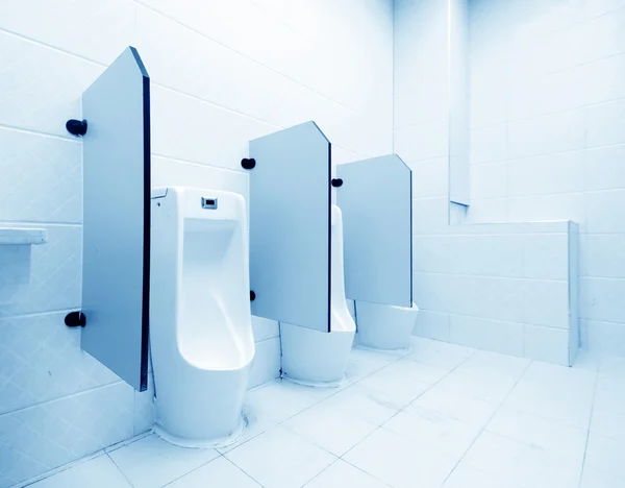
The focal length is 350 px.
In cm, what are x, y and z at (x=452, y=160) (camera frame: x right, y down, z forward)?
(101, -61, 254)

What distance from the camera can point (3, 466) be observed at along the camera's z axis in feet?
3.25

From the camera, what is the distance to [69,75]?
112cm

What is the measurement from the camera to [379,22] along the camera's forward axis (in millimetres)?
2648

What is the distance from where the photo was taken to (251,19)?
1.69 m

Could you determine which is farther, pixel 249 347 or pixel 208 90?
pixel 208 90

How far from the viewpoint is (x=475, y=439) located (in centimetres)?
126

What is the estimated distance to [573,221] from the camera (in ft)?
7.43

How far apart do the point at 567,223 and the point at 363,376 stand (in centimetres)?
145

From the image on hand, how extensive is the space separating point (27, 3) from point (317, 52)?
1.40 meters

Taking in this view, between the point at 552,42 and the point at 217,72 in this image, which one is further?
the point at 552,42

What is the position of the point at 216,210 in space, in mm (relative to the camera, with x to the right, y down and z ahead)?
(-352, -124, 1286)

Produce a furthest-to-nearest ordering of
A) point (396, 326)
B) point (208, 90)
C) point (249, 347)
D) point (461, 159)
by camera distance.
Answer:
point (461, 159), point (396, 326), point (208, 90), point (249, 347)

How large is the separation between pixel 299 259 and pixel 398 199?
0.81 m

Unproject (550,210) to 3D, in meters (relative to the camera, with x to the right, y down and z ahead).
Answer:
(1.64, -0.23, 2.43)

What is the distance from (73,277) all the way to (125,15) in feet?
3.07

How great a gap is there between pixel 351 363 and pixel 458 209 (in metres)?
1.46

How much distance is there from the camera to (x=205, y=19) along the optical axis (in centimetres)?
150

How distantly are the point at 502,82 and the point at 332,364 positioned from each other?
2.44 m

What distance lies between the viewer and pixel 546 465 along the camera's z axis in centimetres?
112

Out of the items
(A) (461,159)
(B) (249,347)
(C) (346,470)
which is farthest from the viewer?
(A) (461,159)

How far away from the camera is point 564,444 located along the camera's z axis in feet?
4.04

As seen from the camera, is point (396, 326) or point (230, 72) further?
point (396, 326)
